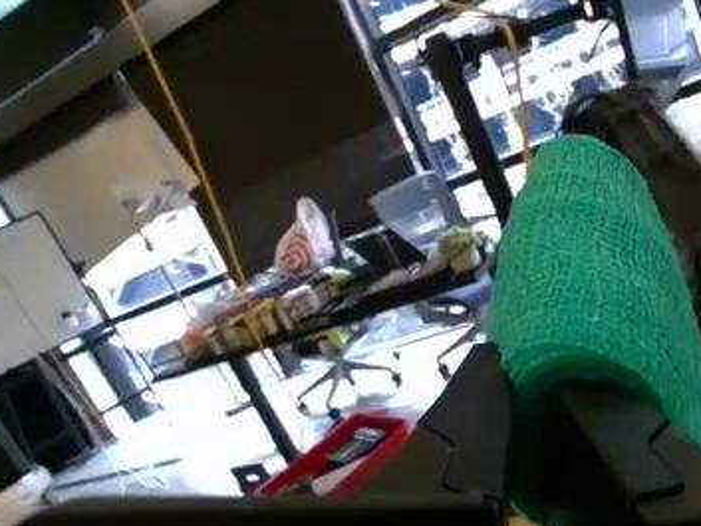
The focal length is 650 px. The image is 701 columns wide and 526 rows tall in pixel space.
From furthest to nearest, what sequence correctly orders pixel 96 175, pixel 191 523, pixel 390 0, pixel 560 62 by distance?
pixel 96 175 > pixel 390 0 > pixel 560 62 > pixel 191 523

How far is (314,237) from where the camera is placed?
3624mm

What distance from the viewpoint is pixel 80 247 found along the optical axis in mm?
4497

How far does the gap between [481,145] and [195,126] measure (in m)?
3.02

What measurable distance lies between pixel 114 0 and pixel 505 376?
13.877ft

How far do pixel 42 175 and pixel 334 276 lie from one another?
101.89 inches

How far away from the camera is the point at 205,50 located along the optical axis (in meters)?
3.75

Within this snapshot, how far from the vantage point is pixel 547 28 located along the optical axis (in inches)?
45.72

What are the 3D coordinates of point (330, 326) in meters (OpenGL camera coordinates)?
(-0.063, -0.237, -2.435)

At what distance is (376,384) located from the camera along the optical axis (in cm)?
366.1

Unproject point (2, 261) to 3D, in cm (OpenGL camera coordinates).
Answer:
(-217.1, 1.1, -446.0)

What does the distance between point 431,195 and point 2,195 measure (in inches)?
115.95

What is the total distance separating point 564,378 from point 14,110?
15.738 ft

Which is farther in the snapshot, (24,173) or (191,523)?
(24,173)

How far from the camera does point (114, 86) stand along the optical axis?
4.00 metres

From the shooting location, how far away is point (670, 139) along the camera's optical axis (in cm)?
45.3

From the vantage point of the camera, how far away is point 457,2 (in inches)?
125.83

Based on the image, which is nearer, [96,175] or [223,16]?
[223,16]

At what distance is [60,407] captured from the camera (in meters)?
4.79

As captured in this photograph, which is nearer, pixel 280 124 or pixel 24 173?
pixel 280 124

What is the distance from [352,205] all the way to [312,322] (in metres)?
1.29

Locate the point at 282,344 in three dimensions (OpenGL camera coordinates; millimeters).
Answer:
(-249, -317, -2566)

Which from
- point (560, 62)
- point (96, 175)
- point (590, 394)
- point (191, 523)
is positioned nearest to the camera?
point (191, 523)
